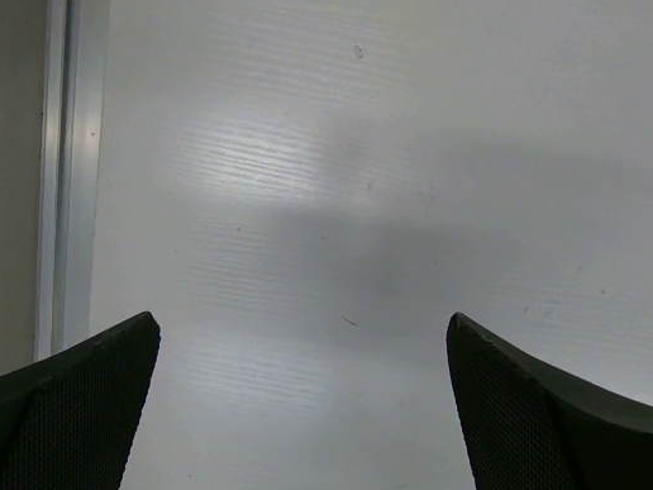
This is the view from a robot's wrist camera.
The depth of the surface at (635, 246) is 32 centimetres.
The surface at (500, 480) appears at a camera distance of 10 centimetres.
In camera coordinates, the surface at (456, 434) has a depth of 34 centimetres.
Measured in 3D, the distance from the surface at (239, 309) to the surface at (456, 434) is 17 centimetres.
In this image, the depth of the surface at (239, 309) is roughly 33 centimetres.
